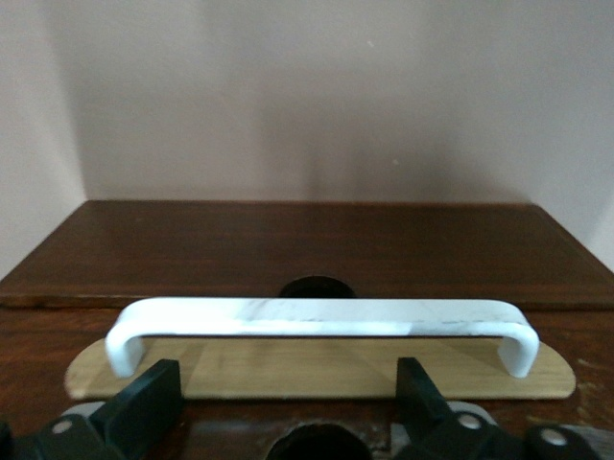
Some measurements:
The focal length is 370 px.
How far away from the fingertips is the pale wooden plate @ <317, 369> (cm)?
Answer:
~1.9 cm.
